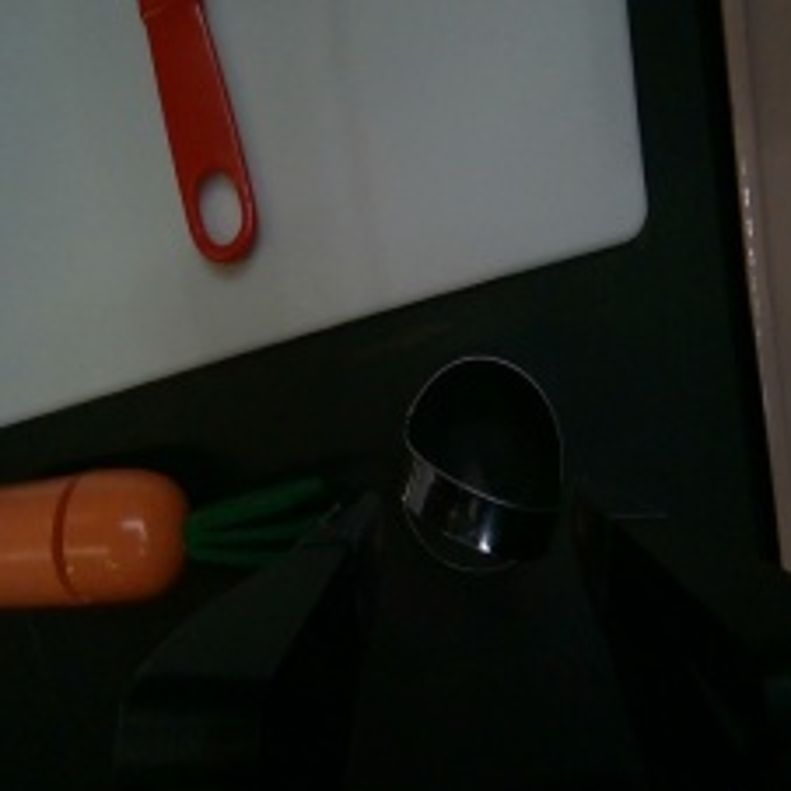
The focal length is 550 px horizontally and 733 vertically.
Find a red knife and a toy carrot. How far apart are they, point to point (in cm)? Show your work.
Red knife: at (201, 141), depth ≈ 19.0 cm
Toy carrot: at (85, 533), depth ≈ 18.3 cm
Gap across the image ≈ 10.8 cm
Depth gap = 19.0 - 18.3 = 0.7 cm
Total distance = sqrt(gap across the image^2 + depth gap^2) = sqrt(10.8^2 + 0.7^2) = 10.8 cm
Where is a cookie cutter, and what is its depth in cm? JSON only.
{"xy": [481, 467], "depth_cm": 20.9}
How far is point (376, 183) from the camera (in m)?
0.191
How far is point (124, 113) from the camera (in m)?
0.189
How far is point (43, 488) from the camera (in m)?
0.191
